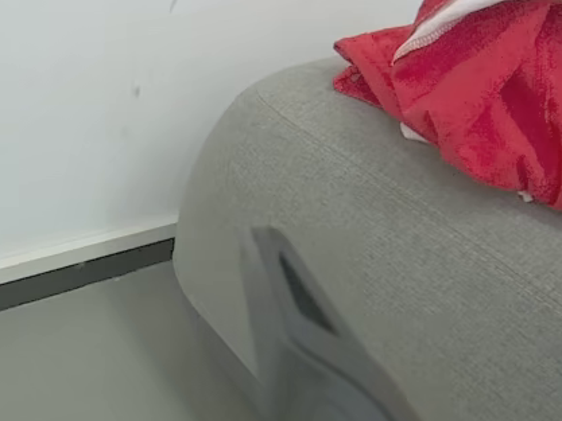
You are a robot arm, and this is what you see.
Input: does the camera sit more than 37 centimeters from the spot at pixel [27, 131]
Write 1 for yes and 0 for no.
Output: 1
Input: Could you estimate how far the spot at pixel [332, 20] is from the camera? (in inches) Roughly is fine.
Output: about 32 inches
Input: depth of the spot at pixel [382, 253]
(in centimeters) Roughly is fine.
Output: about 48 centimeters
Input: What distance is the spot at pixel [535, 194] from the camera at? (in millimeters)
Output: about 461 millimeters
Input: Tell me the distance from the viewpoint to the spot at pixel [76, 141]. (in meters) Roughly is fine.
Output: about 0.65 meters
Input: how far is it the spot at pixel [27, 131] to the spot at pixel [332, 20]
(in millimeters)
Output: about 395 millimeters
